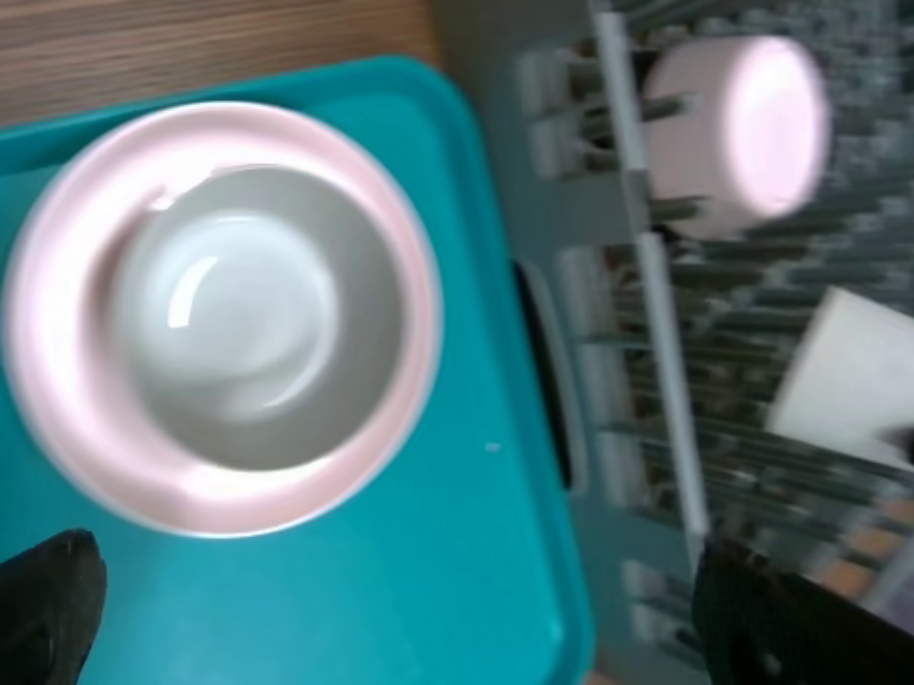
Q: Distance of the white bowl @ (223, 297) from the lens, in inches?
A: It's 11 inches away.
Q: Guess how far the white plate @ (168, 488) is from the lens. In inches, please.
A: Its depth is about 10 inches.
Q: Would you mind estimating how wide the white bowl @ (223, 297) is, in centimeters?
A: I'd say 19 centimeters.
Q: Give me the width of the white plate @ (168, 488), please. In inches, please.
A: It's about 7 inches across.
